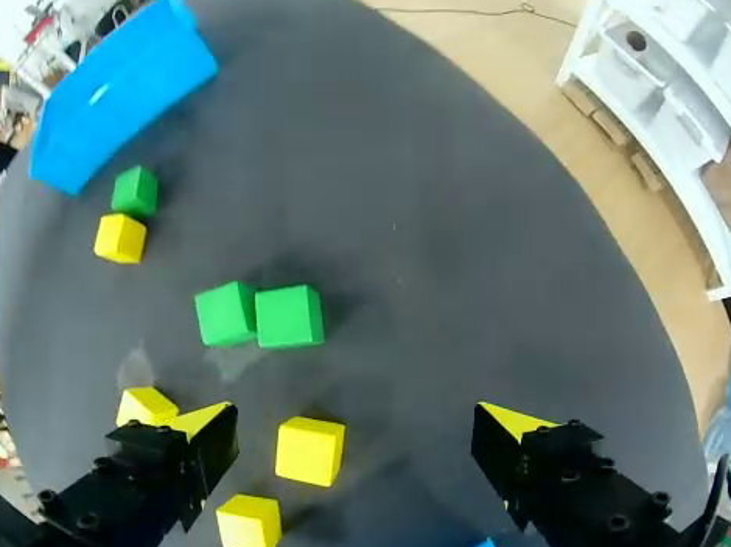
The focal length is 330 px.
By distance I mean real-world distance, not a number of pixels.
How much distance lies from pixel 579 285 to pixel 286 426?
0.615 feet

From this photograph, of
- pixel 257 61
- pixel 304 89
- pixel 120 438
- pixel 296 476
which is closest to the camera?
pixel 120 438

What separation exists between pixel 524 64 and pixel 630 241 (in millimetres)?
825

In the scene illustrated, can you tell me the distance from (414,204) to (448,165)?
1.46 inches

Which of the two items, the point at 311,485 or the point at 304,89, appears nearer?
the point at 311,485

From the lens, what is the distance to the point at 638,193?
0.870 metres

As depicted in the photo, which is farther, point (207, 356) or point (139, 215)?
point (139, 215)

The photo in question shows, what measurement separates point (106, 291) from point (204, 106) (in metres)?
0.187

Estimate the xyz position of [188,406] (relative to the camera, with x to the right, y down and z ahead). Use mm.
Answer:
(-120, 88, 186)

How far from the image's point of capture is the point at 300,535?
0.515 ft

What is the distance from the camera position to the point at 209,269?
20.7cm

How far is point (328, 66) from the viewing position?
240 mm

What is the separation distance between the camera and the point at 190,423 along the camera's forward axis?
0.251 ft

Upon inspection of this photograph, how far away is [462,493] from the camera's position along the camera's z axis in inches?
6.04

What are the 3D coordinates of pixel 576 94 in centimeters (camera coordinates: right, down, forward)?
(84.5, -74.7, 98.5)

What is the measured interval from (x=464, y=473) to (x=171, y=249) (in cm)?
24.8

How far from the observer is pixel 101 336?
0.209 metres

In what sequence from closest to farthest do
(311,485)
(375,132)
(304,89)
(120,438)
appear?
1. (120,438)
2. (311,485)
3. (375,132)
4. (304,89)

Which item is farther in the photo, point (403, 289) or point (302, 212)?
point (302, 212)

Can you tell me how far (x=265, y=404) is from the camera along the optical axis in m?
0.180

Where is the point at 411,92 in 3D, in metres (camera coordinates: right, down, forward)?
(0.034, -0.138, 0.221)

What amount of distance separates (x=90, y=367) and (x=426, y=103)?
0.351 metres

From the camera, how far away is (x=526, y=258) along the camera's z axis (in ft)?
0.594
